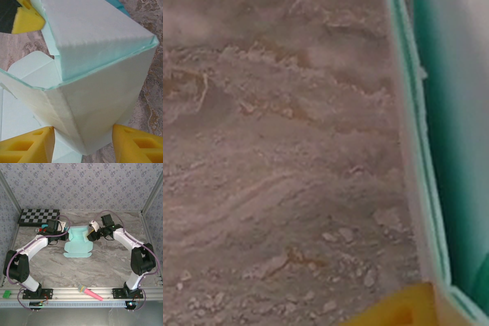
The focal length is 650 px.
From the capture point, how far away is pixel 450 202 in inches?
3.03

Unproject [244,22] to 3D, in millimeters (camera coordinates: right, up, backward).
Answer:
(-29, 50, -233)

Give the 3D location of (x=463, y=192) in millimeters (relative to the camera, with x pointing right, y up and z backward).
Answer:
(16, -3, -73)

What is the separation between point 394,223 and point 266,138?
0.053 metres

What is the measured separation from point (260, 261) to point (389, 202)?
0.156 feet

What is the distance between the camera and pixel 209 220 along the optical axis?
223 mm

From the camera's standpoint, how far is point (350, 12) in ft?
0.782

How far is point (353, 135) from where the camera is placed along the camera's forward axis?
0.764 feet

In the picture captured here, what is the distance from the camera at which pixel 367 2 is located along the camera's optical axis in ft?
0.786

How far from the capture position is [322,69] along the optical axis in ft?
0.769

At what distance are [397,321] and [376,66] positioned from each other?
16.5 cm

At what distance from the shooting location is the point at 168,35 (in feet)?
0.752

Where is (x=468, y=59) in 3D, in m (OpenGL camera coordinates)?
(0.015, 0.011, -0.067)

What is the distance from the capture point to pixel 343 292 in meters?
0.226

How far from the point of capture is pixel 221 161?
0.226m
